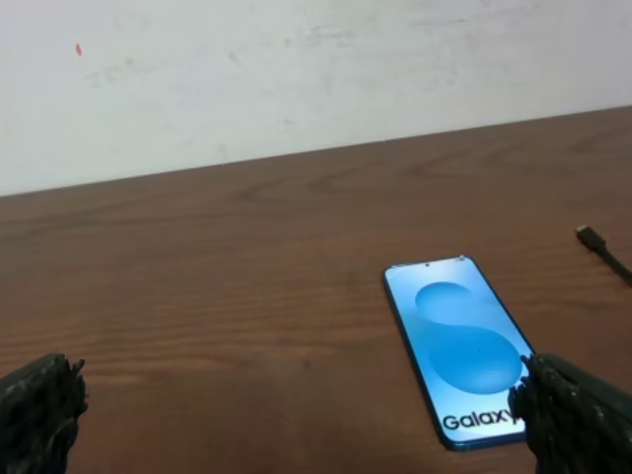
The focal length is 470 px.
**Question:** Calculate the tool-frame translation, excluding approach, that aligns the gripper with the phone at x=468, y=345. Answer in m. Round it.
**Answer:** 0.11 meters to the right and 0.14 meters down

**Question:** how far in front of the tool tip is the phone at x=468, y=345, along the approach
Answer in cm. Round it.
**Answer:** 17 centimeters

